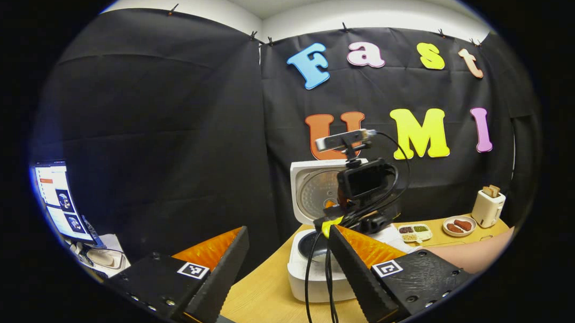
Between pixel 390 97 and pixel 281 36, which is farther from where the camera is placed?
pixel 281 36

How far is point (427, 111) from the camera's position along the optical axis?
0.611 metres

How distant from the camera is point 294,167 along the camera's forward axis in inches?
17.75

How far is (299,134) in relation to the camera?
2.945 ft

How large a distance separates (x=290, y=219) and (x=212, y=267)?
2.986 feet

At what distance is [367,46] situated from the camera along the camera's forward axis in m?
0.686

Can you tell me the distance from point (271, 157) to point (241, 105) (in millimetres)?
365

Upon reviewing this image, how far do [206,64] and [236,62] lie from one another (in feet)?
0.660

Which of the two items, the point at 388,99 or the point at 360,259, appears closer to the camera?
the point at 360,259

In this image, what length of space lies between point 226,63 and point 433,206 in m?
1.381

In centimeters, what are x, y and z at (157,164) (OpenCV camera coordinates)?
(-50.6, 2.2, 52.6)

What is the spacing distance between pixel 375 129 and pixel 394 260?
807 millimetres

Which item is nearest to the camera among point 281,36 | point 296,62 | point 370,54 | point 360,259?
point 360,259

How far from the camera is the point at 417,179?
2.143 ft

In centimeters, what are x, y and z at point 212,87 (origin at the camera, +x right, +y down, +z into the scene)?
(-36.3, -39.6, 68.5)

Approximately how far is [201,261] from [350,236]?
0.114 m

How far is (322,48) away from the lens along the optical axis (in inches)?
31.40

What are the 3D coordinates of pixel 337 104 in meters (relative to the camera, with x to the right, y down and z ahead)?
(0.262, -0.332, 0.812)

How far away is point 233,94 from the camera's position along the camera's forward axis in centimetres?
78.2

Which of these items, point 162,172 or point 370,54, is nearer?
point 162,172

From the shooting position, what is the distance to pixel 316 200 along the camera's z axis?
496 mm

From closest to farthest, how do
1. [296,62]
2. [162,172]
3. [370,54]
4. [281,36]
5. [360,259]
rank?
[360,259] < [162,172] < [370,54] < [296,62] < [281,36]

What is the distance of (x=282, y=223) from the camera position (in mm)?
960
